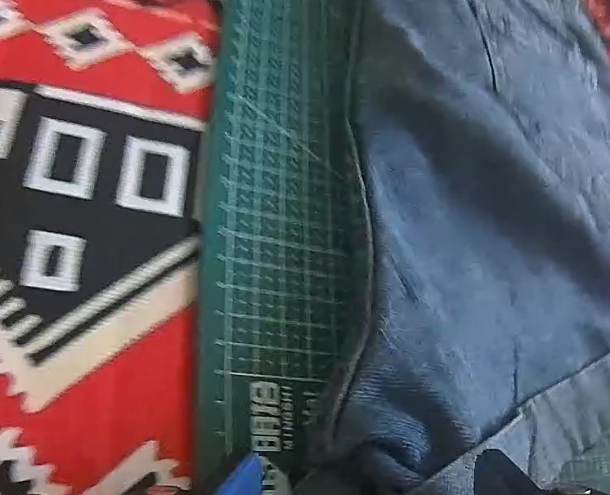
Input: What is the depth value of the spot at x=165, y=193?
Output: About 216 millimeters.
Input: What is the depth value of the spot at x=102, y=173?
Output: About 208 millimeters.
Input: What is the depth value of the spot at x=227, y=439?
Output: About 188 millimeters.
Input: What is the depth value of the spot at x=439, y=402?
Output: About 204 millimeters.
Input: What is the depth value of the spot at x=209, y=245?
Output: About 213 millimeters.
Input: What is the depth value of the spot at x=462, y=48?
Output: About 290 millimeters.
